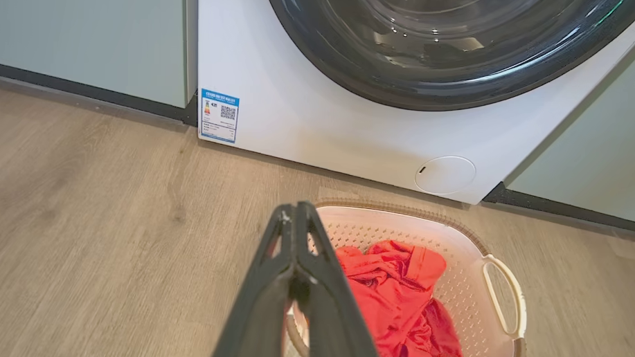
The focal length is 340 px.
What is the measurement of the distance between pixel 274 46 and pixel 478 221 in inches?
22.17

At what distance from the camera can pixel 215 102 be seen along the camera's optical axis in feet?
1.925

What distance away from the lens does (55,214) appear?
52.0 centimetres

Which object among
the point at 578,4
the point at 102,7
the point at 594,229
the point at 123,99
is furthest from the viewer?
the point at 594,229

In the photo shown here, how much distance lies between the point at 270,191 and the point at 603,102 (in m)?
0.580

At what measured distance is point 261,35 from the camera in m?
0.485

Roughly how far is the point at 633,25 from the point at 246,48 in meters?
0.527

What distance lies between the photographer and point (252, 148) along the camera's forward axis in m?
0.666

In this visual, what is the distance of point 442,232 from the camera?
51.1 centimetres

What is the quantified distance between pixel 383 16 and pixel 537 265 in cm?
60.0

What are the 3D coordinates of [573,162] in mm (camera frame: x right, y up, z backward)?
(481, 29, -643)

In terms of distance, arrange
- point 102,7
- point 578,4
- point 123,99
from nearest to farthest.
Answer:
1. point 578,4
2. point 102,7
3. point 123,99

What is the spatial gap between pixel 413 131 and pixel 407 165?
0.279ft

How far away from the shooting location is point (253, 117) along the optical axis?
0.604 meters

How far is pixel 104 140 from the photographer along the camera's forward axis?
63.7 centimetres

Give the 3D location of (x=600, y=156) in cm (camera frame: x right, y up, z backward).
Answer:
(52.1, 4.2, -62.7)

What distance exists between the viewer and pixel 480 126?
0.574m

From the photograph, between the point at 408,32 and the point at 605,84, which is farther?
the point at 605,84

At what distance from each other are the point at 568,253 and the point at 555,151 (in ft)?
0.948

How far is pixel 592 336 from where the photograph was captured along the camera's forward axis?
24.88 inches

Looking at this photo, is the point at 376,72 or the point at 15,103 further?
the point at 15,103

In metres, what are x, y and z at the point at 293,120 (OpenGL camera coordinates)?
(-0.042, 0.105, -0.601)

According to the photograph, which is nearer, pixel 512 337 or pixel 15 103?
pixel 512 337
